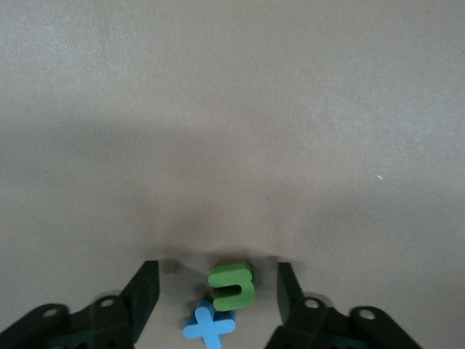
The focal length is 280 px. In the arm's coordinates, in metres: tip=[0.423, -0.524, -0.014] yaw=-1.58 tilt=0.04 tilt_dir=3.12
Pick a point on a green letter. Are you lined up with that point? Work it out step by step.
Green letter: pixel (232, 286)
Spot straight below the gripper: (217, 284)
Error right in the picture ≈ 0.009 m
Error up in the picture ≈ 0.003 m
Picture right, in the arm's axes = (cos(yaw), sin(yaw)) = (cos(-1.58), sin(-1.58)) = (-0.009, -1.000)
Picture up, in the arm's axes = (-sin(yaw), cos(yaw)) = (1.000, -0.009)
Move = error right · picture right + error up · picture up = 0.009 · (-0.009, -1.000) + 0.003 · (1.000, -0.009) = (0.003, -0.009) m
Target = tip + move = (0.423, -0.524) + (0.003, -0.009) = (0.426, -0.533) m
Distance to move = √(0.003² + (-0.009)²) = 0.009 m
Lined up (within 0.02 m)? 0.009 < 0.02, so yes
